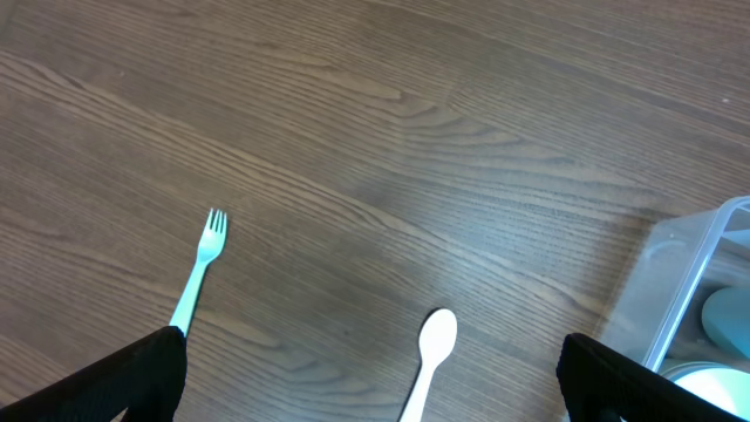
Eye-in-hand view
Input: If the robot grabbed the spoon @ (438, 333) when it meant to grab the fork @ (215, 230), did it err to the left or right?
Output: Right.
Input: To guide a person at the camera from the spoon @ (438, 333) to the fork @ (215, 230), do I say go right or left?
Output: Left.
